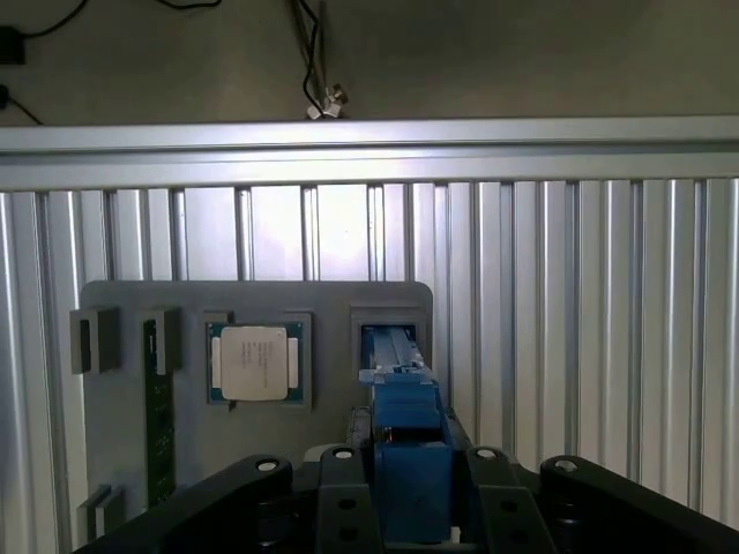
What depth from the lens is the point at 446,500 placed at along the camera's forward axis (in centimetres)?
11.3

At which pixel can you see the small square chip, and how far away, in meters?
[255, 364], 0.253 meters

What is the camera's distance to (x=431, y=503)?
11.3cm

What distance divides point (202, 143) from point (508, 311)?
0.209 m

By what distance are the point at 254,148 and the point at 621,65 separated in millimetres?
1149

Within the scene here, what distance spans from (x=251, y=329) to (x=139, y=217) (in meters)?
0.098

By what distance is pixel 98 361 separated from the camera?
0.243 m

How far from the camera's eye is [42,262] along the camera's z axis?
0.269 m

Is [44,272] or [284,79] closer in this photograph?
[44,272]

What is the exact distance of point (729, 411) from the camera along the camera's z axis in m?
0.284

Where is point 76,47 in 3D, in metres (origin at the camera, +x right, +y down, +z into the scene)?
(-0.690, -0.554, 1.061)

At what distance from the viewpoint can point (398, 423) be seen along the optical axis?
0.122 metres

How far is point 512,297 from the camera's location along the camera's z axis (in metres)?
0.278

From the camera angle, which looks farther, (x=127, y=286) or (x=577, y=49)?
(x=577, y=49)

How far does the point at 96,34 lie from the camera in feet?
3.481

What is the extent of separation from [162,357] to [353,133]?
0.166 metres

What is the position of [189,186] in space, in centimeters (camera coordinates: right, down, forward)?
(-10.6, -5.7, 26.9)

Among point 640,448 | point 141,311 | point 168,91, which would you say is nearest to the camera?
point 141,311
